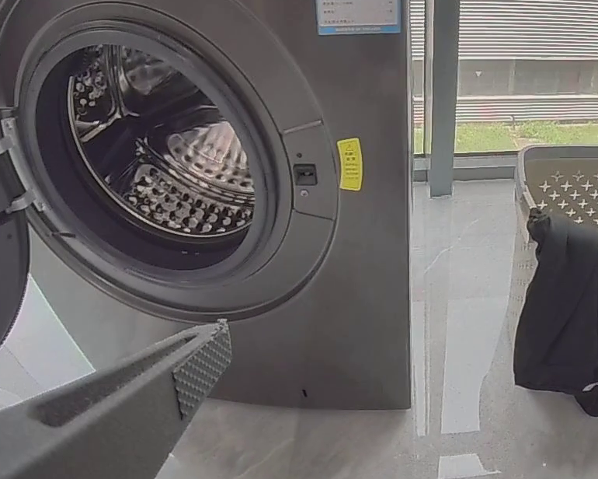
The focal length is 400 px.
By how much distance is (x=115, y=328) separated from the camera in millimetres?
667

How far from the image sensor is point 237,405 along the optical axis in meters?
0.738

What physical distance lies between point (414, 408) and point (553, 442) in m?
0.233

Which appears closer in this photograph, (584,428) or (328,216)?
(328,216)

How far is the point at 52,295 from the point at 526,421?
0.791 metres

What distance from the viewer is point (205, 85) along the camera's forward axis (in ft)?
1.159

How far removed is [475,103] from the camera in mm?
1061

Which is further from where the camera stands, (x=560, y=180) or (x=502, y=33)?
(x=502, y=33)

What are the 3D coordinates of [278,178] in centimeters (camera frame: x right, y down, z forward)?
(-2.1, -6.0, 40.8)

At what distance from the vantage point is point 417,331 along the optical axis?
788 millimetres

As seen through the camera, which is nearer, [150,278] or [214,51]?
[214,51]

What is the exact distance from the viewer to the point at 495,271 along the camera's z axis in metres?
0.860

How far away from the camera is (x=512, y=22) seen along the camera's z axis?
0.876 metres

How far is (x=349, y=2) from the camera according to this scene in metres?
0.273

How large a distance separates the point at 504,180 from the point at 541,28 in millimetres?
477

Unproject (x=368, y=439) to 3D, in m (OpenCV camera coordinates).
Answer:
(0.097, 0.329, 0.648)

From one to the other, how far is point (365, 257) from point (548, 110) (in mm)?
983

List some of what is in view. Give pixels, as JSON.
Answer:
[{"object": "drum", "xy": [154, 152]}]
